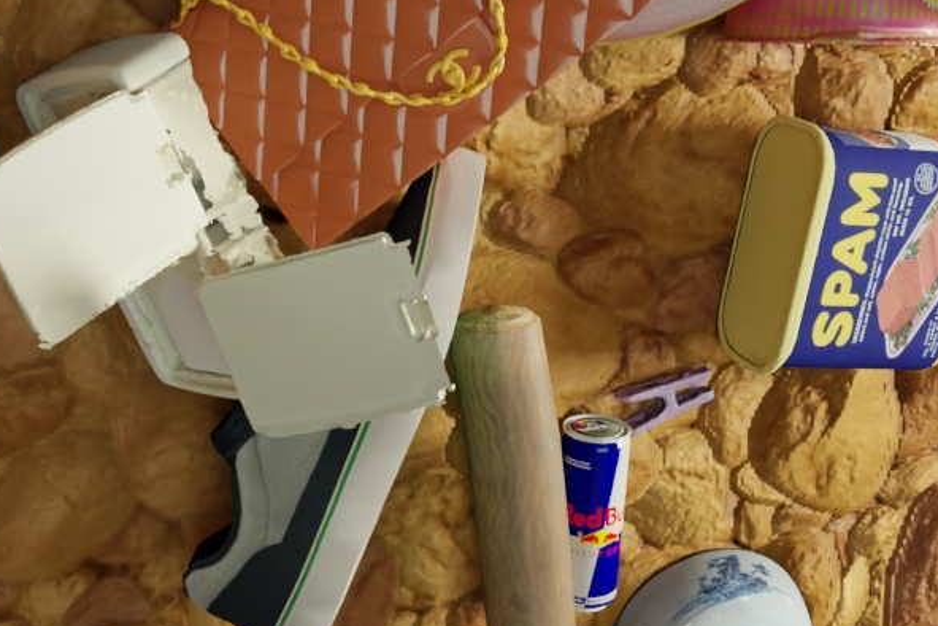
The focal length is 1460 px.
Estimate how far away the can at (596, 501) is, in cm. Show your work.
Endpoints: (596, 414), (596, 612)
Actual size ≈ 9.6 cm
Size in pixels = 612 − 414 = 198 px
Distance from the camera = focal length × actual size ÷ size in pixels = 1460 × 9.6 ÷ 198 = 70.8 cm
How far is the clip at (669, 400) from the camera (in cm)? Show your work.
Endpoints: (620, 401), (713, 370)
Actual size ≈ 4.7 cm
Size in pixels = √((713 − 620)² + (401 − 370)²) = 98 px
Distance from the camera = focal length × actual size ÷ size in pixels = 1460 × 4.7 ÷ 98 = 70.0 cm
